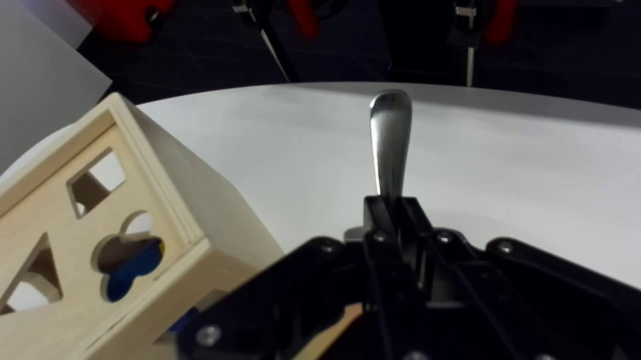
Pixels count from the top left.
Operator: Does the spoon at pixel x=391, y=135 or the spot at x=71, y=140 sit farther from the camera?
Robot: That's the spot at x=71, y=140.
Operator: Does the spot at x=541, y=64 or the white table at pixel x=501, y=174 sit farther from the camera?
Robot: That's the spot at x=541, y=64.
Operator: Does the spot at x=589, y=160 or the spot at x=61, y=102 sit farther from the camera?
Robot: That's the spot at x=61, y=102.
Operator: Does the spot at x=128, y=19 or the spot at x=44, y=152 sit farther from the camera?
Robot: That's the spot at x=128, y=19.
